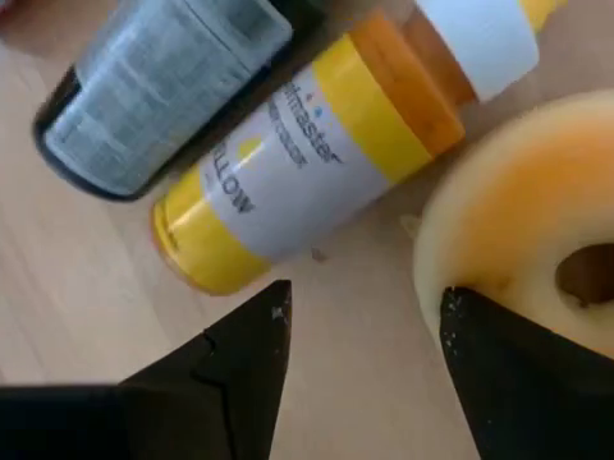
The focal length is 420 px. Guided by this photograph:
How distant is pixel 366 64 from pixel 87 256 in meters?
0.126

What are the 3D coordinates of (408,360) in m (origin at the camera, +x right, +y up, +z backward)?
(0.032, -0.041, -0.130)

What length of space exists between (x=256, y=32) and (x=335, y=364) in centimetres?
10.2

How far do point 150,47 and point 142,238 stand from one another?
0.242 feet

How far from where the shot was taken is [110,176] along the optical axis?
4.31 inches

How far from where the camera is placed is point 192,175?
0.337ft

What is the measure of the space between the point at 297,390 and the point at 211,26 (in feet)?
0.380

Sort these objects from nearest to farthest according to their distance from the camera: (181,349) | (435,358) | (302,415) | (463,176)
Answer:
(181,349)
(463,176)
(435,358)
(302,415)

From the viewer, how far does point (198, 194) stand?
0.100m

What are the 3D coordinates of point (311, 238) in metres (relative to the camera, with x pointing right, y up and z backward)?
(0.001, -0.002, -0.102)

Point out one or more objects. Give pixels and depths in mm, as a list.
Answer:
- yellow bottle [306,160]: 90 mm

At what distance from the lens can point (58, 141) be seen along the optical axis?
0.349ft

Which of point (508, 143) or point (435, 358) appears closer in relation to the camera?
point (508, 143)

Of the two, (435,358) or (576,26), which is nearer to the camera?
(576,26)

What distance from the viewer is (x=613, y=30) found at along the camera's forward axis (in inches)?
3.58

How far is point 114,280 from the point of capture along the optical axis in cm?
15.6

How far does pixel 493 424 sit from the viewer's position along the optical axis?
77 mm

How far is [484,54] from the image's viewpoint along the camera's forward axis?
3.13 inches
